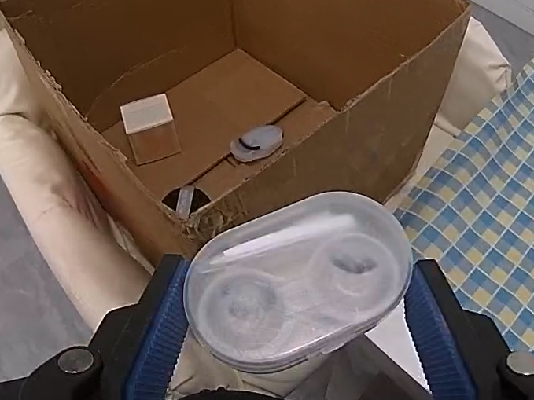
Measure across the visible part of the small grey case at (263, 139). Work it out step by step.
Real span ≈ 6.0 cm
Edges: (234, 158), (282, 129)
Apparent span = √((282 − 234)² + (158 − 129)²) = 56 px
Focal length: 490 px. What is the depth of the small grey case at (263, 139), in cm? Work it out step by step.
Depth = focal length × real span ÷ apparent span = 490 × 6.0 ÷ 56 = 52.5 cm
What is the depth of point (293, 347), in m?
0.11
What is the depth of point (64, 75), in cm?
46.7
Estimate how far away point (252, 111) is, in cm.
56.6
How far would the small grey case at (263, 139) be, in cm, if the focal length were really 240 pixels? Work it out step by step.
Depth = focal length × real span ÷ apparent span = 240 × 6.0 ÷ 56 = 25.7 cm
